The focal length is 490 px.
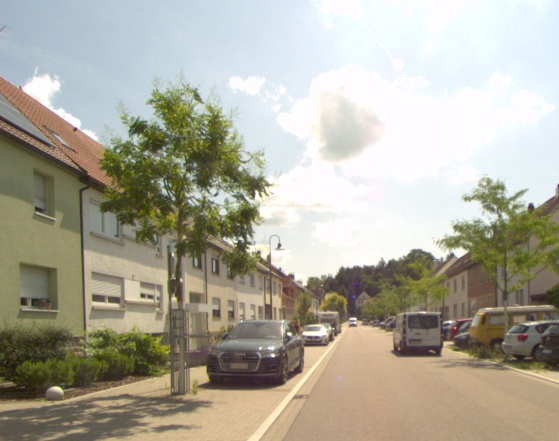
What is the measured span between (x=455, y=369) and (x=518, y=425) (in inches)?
341

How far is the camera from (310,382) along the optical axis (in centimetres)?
1302

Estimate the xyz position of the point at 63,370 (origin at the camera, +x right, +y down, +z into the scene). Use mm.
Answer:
(-4726, 3398, 11187)

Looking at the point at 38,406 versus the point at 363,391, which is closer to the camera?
the point at 38,406

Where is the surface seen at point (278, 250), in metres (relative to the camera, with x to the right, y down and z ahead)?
(0.16, 2.06, 31.85)

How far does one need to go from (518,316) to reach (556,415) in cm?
1369

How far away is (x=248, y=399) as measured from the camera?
10157 mm

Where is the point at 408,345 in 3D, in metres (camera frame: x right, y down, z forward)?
(5.49, 5.20, 19.36)

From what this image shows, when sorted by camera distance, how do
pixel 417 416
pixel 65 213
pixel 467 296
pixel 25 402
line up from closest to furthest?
pixel 417 416, pixel 25 402, pixel 65 213, pixel 467 296

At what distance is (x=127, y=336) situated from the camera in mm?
18033

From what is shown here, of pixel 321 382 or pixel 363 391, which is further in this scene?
pixel 321 382

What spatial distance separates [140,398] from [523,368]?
453 inches

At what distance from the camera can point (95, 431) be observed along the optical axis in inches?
289

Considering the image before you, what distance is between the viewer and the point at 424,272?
39832mm

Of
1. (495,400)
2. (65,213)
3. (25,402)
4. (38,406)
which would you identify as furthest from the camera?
(65,213)

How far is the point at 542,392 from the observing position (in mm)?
9878

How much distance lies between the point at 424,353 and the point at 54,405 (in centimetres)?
1431

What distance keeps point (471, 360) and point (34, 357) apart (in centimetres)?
1542

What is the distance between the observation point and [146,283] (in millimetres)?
23151

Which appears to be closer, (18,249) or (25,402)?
(25,402)

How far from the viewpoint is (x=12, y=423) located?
26.5 feet

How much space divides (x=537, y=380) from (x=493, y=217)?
939cm

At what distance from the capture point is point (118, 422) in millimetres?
7983
